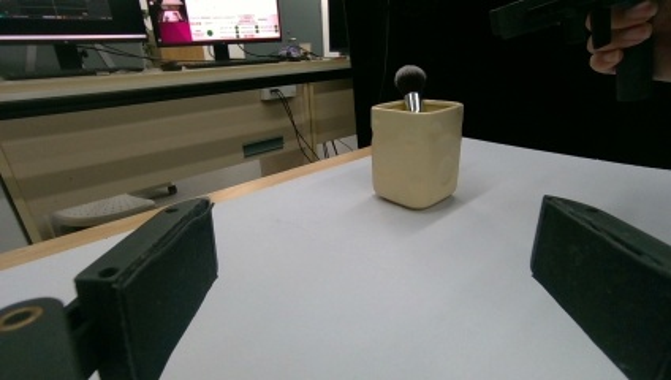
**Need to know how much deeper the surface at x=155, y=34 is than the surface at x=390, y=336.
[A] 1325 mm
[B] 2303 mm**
[A]

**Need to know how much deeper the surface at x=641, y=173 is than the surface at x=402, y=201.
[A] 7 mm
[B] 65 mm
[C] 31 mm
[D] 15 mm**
[B]

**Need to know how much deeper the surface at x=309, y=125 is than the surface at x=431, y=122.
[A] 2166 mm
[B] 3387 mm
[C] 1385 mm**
[C]

